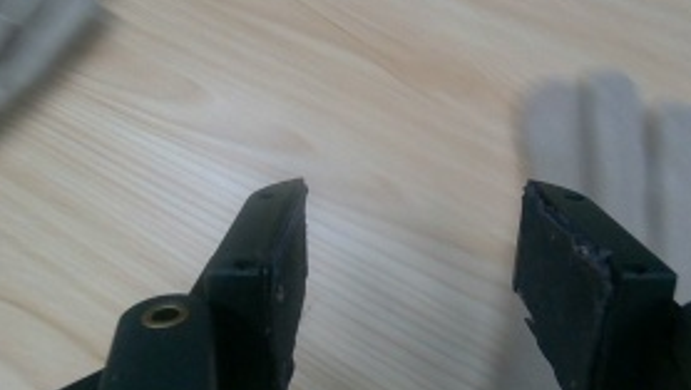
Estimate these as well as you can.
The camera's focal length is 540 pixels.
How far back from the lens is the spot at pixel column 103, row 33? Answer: Around 23.2 cm
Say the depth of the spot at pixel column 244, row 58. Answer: Around 22.5 cm
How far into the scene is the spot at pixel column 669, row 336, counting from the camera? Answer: Around 7.0 cm
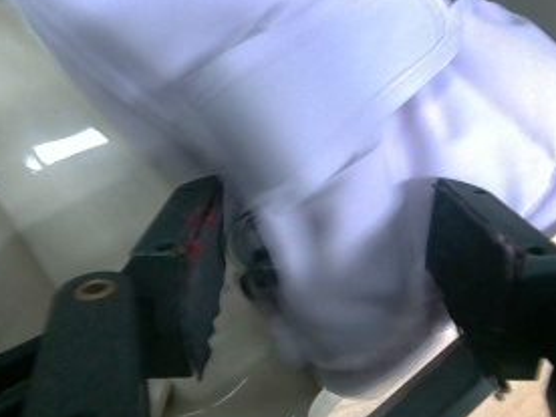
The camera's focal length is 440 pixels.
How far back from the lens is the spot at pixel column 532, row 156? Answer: Around 9.8 cm
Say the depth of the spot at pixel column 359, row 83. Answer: Around 8.5 cm
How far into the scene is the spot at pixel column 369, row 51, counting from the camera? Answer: Around 8.4 cm
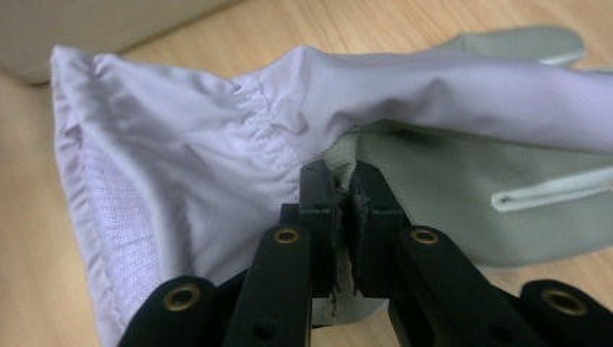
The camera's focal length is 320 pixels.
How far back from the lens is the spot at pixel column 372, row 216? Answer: Around 7.7 cm
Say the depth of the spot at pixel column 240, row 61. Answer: Around 18.5 cm
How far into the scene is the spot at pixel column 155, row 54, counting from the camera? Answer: Around 18.5 cm
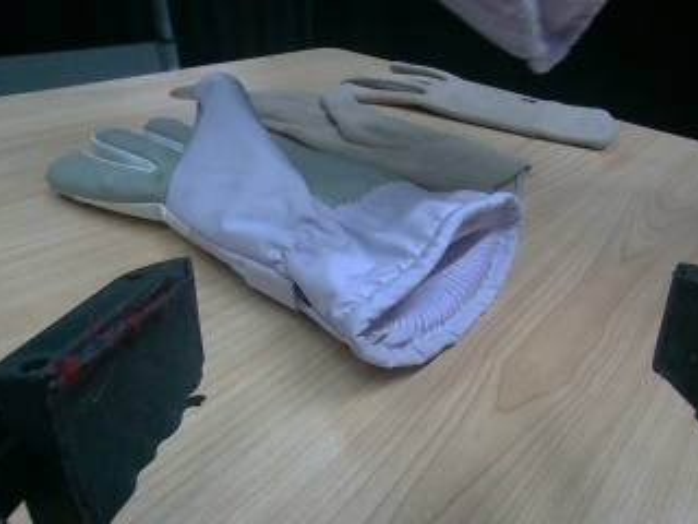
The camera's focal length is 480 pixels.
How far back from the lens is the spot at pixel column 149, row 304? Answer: Around 7.4 cm
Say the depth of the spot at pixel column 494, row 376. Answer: Around 16.9 cm
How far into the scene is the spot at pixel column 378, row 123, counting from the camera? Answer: Around 34.5 cm
